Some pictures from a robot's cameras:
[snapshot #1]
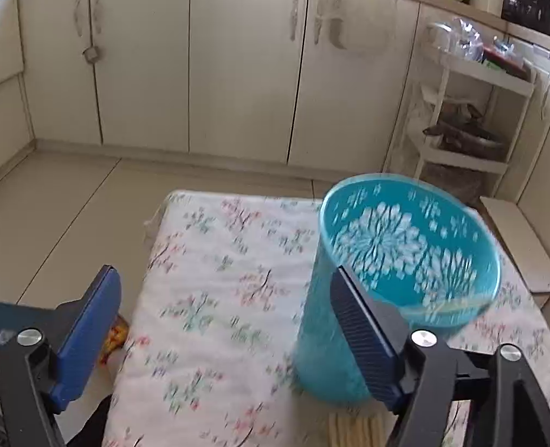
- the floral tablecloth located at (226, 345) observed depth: 28.5 cm
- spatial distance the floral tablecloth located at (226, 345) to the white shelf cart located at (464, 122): 98.5 cm
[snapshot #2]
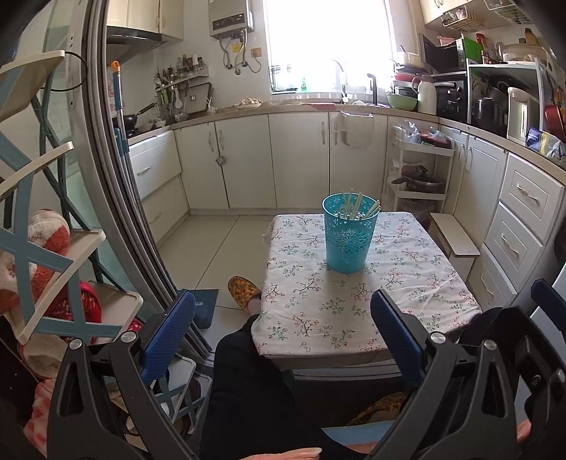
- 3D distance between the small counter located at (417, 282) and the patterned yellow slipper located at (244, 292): 66.7 cm
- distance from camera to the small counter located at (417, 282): 43.6 cm
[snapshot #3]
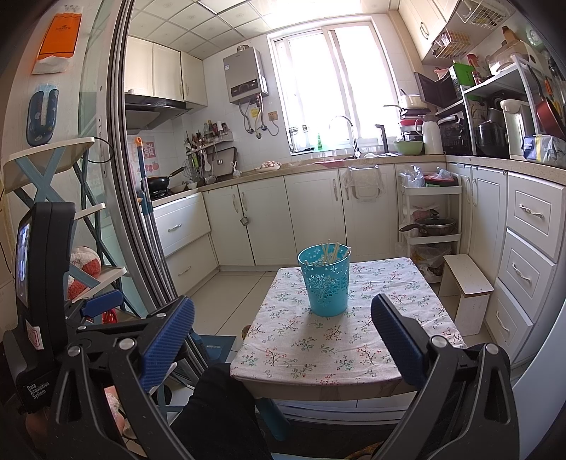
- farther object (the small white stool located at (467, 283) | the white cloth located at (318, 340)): the small white stool
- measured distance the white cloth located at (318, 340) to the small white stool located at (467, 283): 75.1 cm
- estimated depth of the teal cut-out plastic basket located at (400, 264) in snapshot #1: 26.7 cm
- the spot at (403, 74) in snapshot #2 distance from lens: 103.8 cm
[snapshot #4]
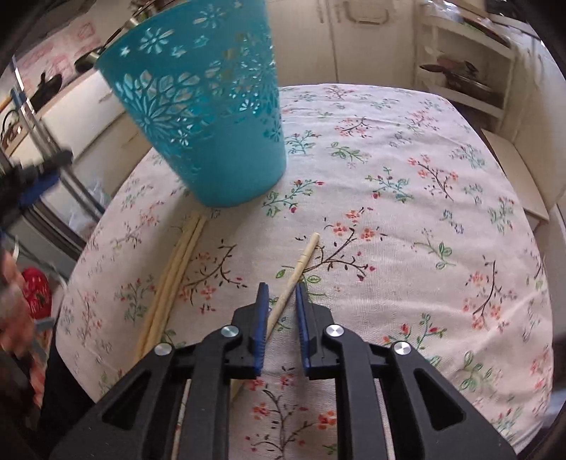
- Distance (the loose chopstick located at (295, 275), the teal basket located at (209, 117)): 11.0 cm
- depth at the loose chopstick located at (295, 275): 13.4 cm
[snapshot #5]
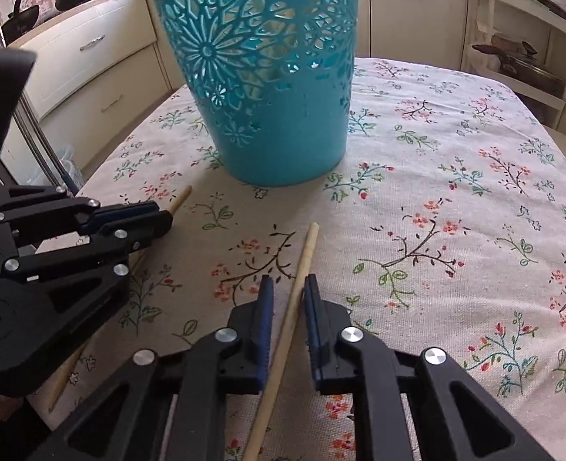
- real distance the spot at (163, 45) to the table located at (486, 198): 153.8 cm
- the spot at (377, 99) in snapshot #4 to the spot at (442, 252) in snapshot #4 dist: 25.1 cm
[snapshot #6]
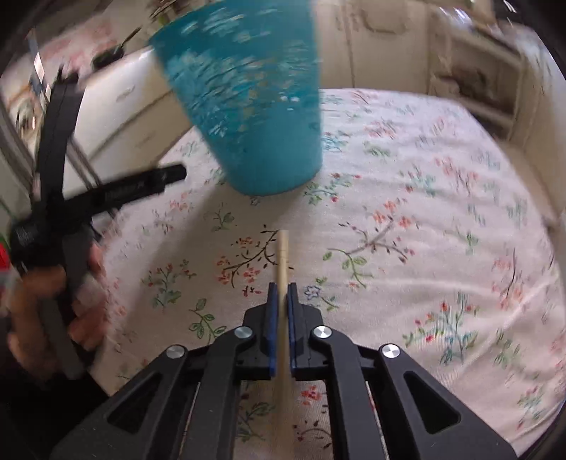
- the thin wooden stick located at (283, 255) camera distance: 14.2 cm
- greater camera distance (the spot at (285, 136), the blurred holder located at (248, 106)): the spot at (285, 136)
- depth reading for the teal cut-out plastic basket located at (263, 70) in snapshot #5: 11.0 cm
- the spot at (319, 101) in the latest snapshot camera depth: 14.7 cm
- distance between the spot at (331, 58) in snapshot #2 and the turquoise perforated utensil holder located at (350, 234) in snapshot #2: 167.4 cm
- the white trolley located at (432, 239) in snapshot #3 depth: 100.3 cm
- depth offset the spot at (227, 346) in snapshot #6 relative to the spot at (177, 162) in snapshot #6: -19.7 cm
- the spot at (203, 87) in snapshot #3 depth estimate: 180.5 cm
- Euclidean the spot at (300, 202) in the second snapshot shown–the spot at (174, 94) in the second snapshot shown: 146.7 cm
